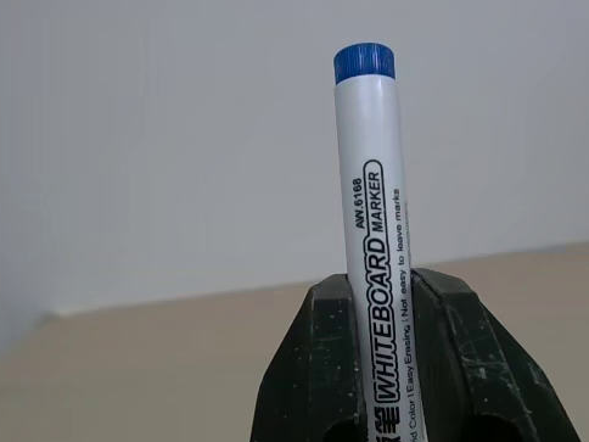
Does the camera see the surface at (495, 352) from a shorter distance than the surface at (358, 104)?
yep
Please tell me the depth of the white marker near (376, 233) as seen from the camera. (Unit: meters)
0.093 meters
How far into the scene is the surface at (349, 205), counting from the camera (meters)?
0.095 meters
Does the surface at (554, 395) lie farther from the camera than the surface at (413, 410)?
nope
